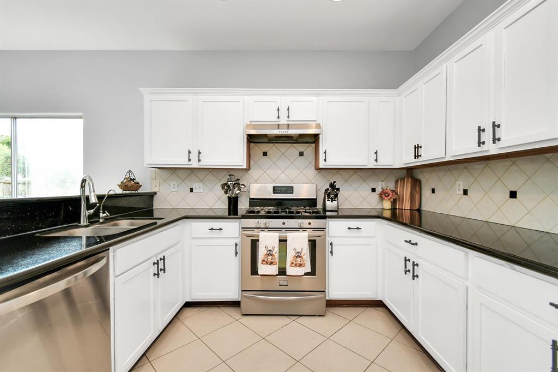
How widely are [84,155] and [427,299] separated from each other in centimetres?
387

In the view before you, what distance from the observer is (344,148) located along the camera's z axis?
2.54m

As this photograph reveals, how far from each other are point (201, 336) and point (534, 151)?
2.51m

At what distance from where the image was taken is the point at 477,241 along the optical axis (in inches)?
48.2

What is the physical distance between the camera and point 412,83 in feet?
7.29

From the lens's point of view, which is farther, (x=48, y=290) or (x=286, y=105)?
(x=286, y=105)

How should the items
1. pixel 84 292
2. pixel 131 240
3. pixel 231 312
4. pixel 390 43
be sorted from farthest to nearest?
pixel 390 43 > pixel 231 312 > pixel 131 240 > pixel 84 292

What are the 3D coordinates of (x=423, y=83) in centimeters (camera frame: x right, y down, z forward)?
(126, -89, 205)

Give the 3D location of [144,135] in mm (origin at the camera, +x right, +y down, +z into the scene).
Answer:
(-1417, -538, 2471)

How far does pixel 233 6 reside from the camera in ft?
7.06

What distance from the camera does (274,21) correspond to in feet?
7.64

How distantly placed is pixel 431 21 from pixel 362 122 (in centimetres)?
116

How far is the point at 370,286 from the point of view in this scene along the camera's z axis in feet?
7.46

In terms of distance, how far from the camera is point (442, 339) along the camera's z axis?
4.61 ft

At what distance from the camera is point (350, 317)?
2.15 metres

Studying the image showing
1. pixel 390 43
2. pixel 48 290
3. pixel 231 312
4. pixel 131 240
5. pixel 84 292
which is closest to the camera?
pixel 48 290

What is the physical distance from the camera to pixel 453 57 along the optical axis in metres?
1.68

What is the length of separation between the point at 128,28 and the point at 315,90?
2107 millimetres

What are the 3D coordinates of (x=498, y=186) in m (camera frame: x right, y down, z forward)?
(1.56, 0.00, 1.66)

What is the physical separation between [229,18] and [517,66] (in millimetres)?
2286

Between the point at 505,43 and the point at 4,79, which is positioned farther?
the point at 4,79

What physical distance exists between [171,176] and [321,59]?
2.32 metres

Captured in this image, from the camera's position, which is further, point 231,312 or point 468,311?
point 231,312
